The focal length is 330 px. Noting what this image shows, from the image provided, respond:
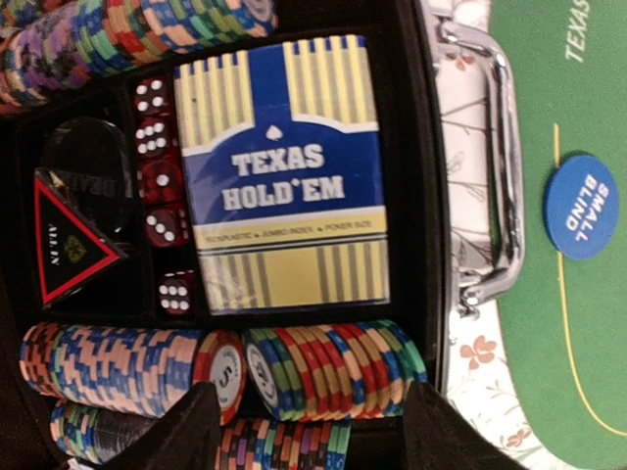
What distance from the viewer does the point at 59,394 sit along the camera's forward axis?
0.367 feet

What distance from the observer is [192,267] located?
12.0 cm

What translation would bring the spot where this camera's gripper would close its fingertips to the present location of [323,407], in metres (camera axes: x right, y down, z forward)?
(0.004, 0.008, 0.009)

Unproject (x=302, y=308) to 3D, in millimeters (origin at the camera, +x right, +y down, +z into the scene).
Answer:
(-3, 27, 114)

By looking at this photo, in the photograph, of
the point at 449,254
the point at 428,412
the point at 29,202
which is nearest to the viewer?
the point at 428,412

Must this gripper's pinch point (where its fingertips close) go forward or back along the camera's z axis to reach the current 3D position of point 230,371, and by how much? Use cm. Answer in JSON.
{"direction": "forward", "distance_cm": 3.0}

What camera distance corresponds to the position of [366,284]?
4.33 inches

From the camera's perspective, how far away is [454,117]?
0.122 m

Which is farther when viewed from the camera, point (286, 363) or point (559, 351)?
point (559, 351)

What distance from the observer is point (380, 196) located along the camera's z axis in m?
0.103

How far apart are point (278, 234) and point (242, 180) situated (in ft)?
0.070

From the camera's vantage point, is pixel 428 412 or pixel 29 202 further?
pixel 29 202

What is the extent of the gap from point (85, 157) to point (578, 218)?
8.83 inches

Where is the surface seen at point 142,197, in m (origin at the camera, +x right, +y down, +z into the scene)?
(-0.064, -0.013, 0.115)

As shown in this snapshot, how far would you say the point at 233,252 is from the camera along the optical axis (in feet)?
0.365

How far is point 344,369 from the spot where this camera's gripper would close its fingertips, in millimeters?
15

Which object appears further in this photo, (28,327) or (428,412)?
(28,327)

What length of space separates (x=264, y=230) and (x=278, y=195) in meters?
0.013

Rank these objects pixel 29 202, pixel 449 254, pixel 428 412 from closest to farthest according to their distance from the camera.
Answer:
pixel 428 412 → pixel 449 254 → pixel 29 202

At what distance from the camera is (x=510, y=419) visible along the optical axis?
14.1cm

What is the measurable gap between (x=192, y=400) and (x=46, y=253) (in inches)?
4.19

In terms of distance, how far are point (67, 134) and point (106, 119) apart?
0.023m

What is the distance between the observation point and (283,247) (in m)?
0.110

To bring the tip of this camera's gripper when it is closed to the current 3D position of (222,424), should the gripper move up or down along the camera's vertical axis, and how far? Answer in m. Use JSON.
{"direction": "down", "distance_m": 0.024}

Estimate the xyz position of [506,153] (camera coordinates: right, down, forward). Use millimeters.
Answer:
(77, -30, 113)

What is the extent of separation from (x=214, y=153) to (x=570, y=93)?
0.513 feet

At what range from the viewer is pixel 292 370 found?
0.102 meters
